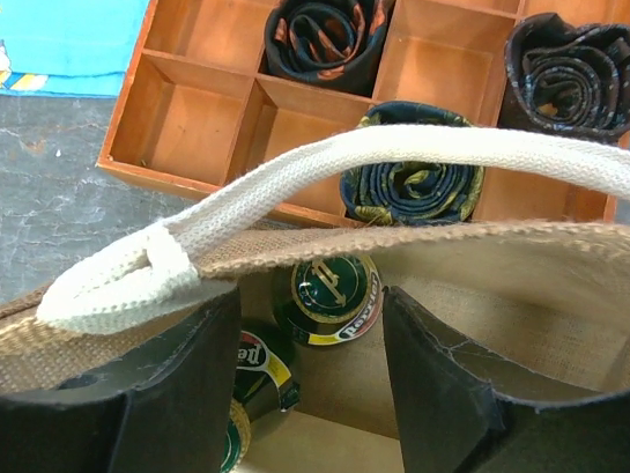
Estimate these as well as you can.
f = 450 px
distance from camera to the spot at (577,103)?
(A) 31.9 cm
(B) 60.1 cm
A
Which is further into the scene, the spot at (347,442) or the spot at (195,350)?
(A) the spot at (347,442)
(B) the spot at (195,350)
A
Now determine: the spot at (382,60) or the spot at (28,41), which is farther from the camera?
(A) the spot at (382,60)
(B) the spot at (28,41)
B
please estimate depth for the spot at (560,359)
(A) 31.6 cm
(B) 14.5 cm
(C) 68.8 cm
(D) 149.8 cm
A
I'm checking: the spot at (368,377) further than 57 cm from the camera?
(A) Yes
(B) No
B
